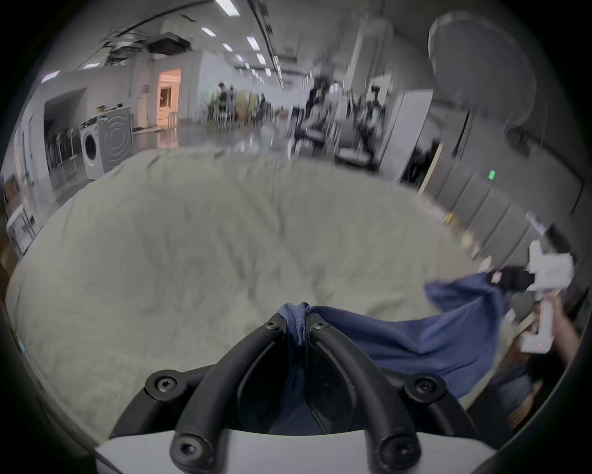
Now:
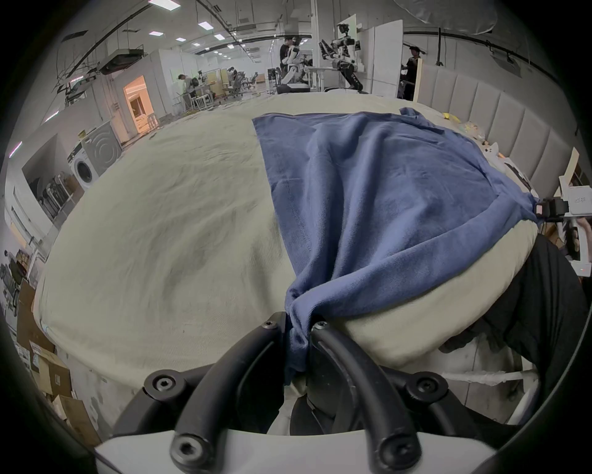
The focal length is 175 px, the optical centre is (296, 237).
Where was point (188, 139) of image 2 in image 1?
[178, 207]
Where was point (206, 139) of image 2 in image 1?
[193, 226]
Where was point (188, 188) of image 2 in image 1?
[164, 324]
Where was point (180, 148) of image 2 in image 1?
[166, 223]
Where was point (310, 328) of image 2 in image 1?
on the gripper
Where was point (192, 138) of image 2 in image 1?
[182, 209]
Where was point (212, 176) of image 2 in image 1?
[187, 320]
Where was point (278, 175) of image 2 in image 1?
hidden
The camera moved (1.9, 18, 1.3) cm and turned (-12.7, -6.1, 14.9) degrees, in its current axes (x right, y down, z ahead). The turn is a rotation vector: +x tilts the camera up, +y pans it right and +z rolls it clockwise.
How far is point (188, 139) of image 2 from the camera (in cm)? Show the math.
Same point in image 1: (178, 207)
Lens distortion: too large to triangulate
Depth ≈ 36.2 cm
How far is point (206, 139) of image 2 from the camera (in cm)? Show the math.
Same point in image 1: (193, 226)
Lens distortion: too large to triangulate
Depth ≈ 32.8 cm
